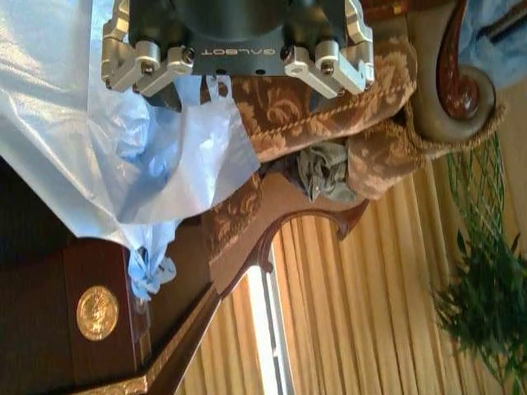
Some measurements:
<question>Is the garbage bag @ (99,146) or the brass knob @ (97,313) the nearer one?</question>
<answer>garbage bag</answer>
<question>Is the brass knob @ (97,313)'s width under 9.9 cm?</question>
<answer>Yep</answer>
